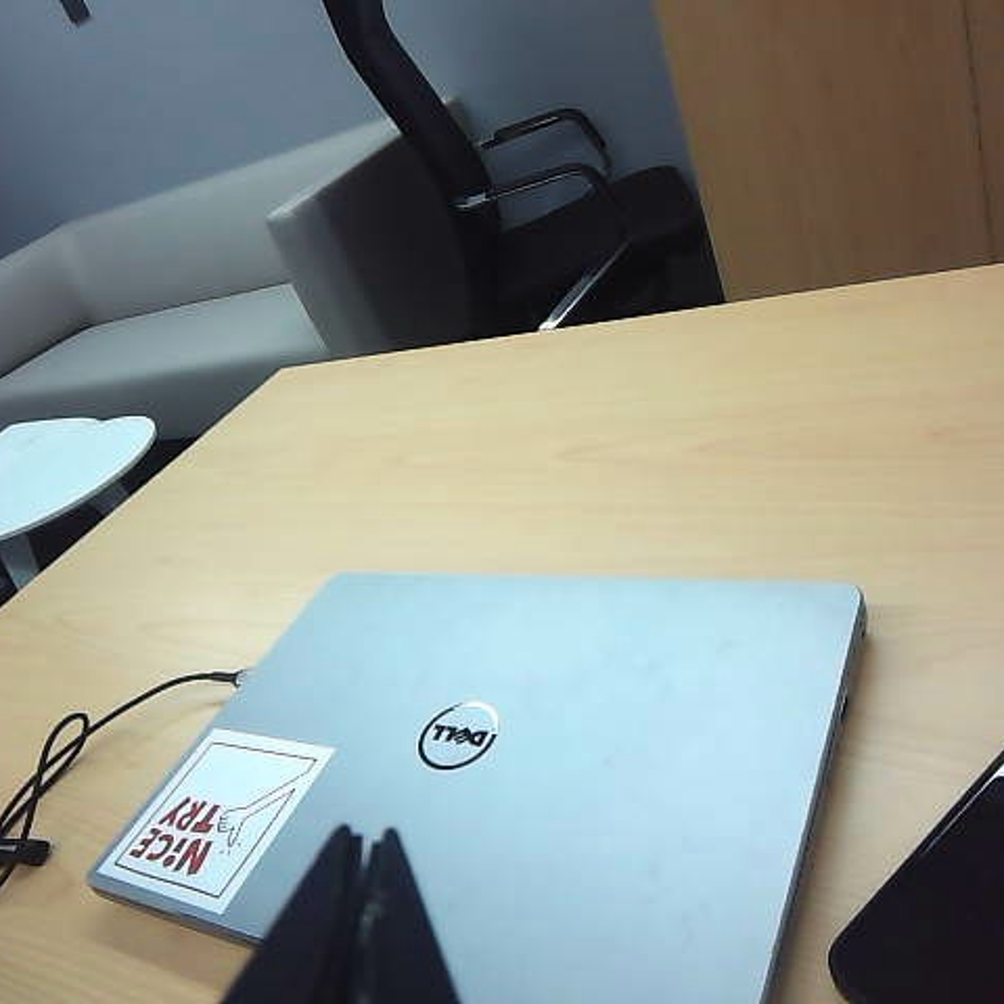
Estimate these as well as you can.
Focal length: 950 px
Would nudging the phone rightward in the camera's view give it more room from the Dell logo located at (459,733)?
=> yes
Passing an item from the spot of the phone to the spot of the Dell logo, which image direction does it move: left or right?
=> left
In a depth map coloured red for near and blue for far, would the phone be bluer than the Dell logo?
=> no
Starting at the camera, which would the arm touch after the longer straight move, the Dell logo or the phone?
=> the Dell logo
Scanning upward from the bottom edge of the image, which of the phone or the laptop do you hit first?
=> the phone
